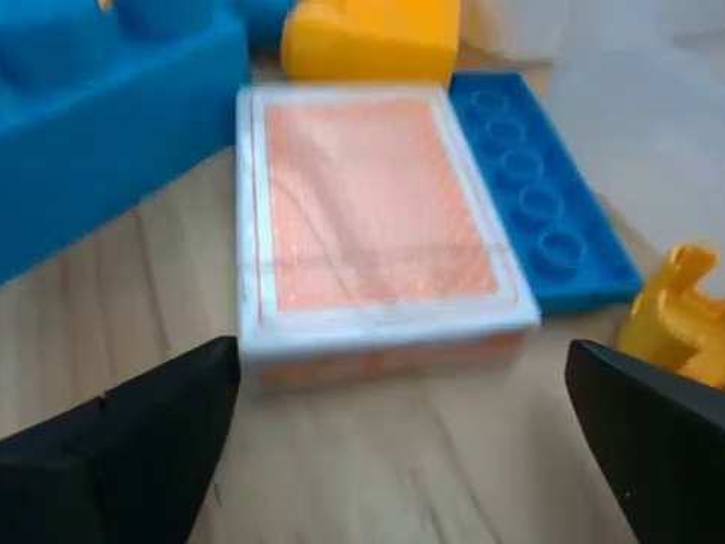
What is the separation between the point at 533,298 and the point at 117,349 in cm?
10.2

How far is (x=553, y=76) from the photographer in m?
0.20

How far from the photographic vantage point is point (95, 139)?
0.12 m

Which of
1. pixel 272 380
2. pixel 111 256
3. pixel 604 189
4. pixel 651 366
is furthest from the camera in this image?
pixel 604 189

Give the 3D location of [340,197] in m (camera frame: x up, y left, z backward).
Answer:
(0.019, 0.006, -0.126)

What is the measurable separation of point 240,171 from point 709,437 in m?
0.11

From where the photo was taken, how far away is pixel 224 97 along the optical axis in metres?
0.15

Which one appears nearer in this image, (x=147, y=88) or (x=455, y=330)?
(x=455, y=330)

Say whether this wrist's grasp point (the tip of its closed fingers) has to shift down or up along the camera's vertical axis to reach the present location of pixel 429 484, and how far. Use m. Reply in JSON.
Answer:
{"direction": "down", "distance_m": 0.027}

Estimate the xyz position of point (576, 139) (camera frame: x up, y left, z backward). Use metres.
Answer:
(0.048, -0.077, -0.178)

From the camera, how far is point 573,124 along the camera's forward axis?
18.4 cm

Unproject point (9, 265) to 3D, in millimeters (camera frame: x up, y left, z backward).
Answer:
(2, 91, -125)

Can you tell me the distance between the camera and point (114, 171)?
13.5cm

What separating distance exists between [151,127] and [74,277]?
0.05 metres

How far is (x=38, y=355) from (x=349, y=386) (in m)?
0.07

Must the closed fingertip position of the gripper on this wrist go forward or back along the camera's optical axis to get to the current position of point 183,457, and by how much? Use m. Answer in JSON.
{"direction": "back", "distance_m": 0.028}

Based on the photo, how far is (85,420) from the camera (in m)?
0.07

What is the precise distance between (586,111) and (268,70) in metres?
0.12

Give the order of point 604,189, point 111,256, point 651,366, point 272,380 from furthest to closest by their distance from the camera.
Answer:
point 604,189 → point 111,256 → point 272,380 → point 651,366

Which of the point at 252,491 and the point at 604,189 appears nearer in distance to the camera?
the point at 252,491

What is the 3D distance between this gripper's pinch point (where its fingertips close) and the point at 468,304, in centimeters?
1.8

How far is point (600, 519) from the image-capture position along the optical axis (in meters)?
0.10

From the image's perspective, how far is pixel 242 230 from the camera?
0.12m

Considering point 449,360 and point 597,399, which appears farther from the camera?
point 449,360

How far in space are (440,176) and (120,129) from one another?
86 millimetres

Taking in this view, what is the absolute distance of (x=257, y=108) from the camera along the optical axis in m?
0.14

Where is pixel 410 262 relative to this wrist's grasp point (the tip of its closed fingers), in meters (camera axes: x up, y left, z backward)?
(0.021, -0.001, -0.007)
